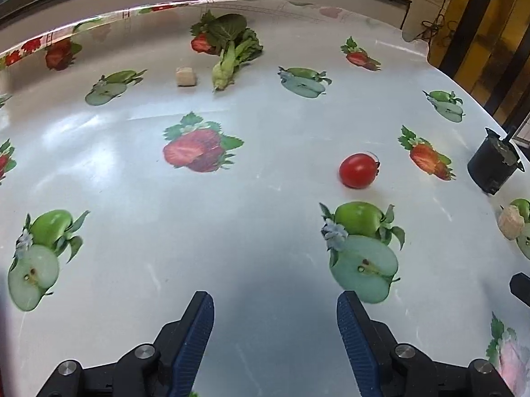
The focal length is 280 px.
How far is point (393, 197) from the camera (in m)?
0.25
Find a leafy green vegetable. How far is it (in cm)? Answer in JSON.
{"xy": [232, 49], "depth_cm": 32.2}
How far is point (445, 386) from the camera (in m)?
0.06
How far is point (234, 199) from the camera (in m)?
0.22
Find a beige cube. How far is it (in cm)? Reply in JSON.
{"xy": [187, 77], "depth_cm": 29.6}
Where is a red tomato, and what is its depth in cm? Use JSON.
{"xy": [357, 171], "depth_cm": 23.0}
